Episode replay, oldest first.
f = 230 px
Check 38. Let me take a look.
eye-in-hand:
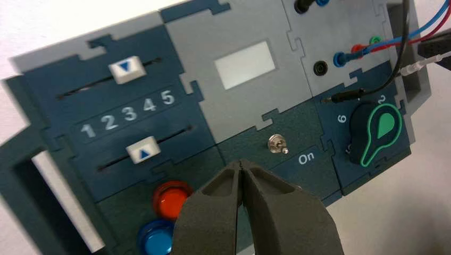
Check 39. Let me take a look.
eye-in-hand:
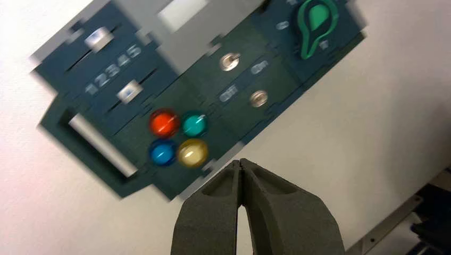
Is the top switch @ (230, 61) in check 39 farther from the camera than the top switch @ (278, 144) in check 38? yep
